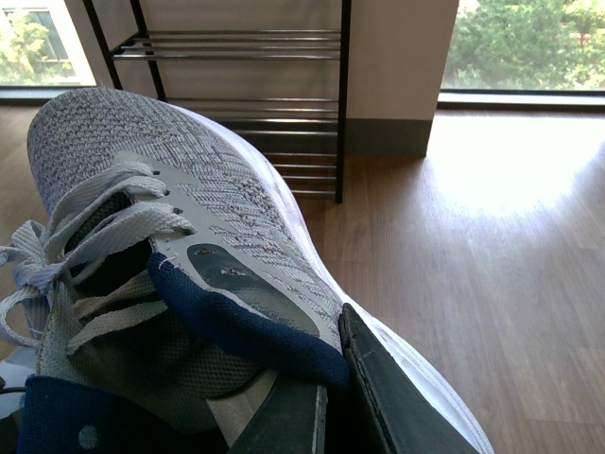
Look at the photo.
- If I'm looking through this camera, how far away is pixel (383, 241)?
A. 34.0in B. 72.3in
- A
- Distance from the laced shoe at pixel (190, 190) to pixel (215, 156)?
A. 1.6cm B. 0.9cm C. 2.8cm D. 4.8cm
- C
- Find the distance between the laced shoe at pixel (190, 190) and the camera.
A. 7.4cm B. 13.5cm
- B
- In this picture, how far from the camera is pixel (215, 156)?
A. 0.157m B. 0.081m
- A
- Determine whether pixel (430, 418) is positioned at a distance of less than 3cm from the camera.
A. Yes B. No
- B
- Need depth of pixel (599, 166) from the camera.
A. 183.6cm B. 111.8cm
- B
